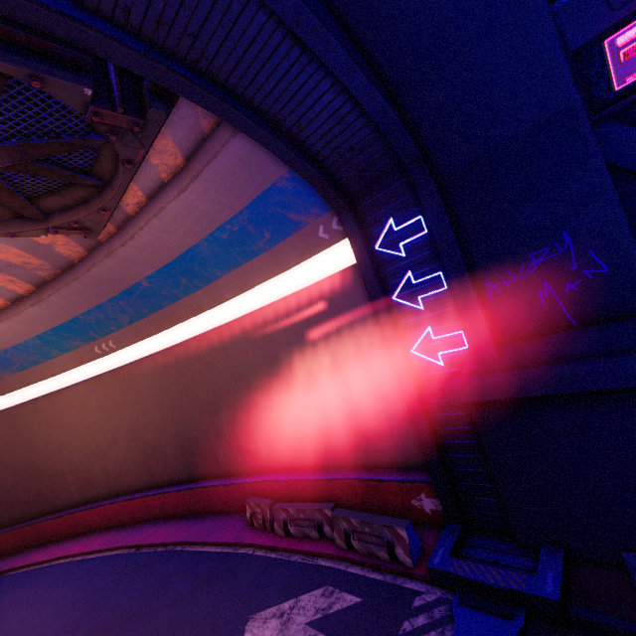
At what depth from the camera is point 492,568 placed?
21.4 ft

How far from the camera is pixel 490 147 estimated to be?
6.39 meters

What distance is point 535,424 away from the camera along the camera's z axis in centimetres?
642

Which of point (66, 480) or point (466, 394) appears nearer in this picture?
point (466, 394)

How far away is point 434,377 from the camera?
7977 millimetres

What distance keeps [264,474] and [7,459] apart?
1629 cm

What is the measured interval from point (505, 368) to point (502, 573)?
4.07m

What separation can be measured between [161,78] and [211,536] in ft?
46.6

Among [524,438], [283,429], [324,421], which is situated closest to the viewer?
[524,438]

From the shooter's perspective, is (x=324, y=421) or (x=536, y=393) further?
(x=324, y=421)

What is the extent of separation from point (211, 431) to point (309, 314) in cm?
766

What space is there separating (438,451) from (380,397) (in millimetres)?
2230

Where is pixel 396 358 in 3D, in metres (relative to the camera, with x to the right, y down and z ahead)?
(2.04, 1.05, 8.33)

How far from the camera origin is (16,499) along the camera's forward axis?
1789cm

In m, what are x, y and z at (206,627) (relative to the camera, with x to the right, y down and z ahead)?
(-2.84, 7.86, 8.08)

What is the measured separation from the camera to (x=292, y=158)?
24.1 feet

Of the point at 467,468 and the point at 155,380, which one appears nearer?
the point at 467,468

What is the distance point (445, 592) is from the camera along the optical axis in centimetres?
684

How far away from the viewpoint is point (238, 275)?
1165 cm

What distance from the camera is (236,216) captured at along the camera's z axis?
9805 millimetres

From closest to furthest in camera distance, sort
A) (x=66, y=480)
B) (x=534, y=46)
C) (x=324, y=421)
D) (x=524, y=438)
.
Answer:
1. (x=534, y=46)
2. (x=524, y=438)
3. (x=324, y=421)
4. (x=66, y=480)

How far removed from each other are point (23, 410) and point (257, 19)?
22.5m

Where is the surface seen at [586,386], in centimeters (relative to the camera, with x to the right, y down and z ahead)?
(469, 119, 555)
